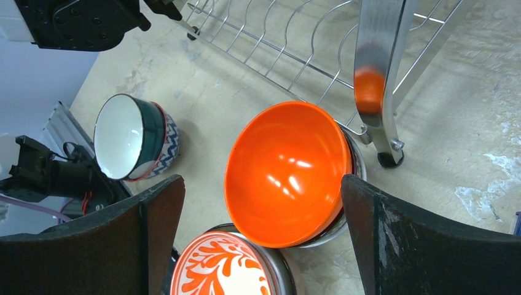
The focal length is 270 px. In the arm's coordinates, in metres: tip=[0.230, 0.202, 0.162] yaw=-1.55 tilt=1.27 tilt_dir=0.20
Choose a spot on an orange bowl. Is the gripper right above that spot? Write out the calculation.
Orange bowl: at (288, 166)
Spot straight below the gripper: (311, 196)
Error right in the picture ≈ -0.022 m
Error up in the picture ≈ 0.028 m
Picture right, in the arm's axes = (cos(yaw), sin(yaw)) = (cos(-1.55), sin(-1.55)) = (0.021, -1.000)
Picture up, in the arm's axes = (-sin(yaw), cos(yaw)) = (1.000, 0.021)
Move = error right · picture right + error up · picture up = -0.022 · (0.021, -1.000) + 0.028 · (1.000, 0.021) = (0.028, 0.023) m
Goal = tip + move = (0.230, 0.202) + (0.028, 0.023) = (0.258, 0.225) m
Distance to move = √(0.028² + 0.023²) = 0.036 m
Lined up (within 0.02 m)? 0.036 ≥ 0.02, so no
